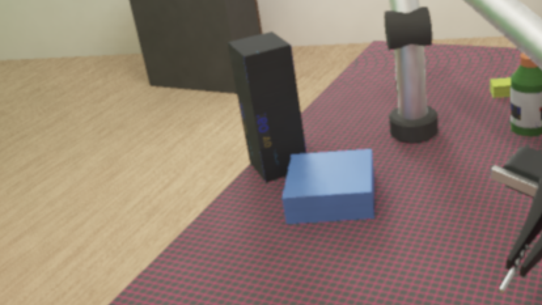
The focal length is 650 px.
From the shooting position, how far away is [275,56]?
34.30 inches

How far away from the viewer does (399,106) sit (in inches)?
38.52

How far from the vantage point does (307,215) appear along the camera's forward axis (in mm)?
841

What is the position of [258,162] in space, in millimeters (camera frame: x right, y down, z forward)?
(-16, 14, 954)

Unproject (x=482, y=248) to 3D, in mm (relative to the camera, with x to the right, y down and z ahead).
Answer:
(246, 112, 745)

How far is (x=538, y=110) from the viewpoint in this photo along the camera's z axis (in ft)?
3.016

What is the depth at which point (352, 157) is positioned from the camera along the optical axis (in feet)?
2.921

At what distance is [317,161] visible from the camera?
0.896 meters

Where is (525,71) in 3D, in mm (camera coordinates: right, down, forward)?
(371, -117, 906)

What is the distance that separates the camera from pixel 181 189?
2.650 metres

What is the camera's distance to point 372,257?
0.766 meters

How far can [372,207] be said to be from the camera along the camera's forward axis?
822 millimetres
